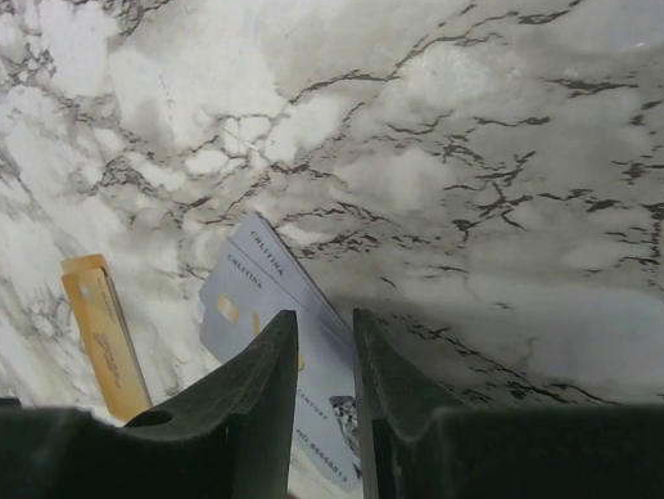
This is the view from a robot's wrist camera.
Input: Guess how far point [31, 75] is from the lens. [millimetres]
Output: 250
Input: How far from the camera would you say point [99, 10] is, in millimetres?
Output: 198
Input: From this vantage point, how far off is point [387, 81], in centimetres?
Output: 12.6
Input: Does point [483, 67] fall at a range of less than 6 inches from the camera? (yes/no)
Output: Yes.
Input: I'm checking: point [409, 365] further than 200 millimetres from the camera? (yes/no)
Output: No.
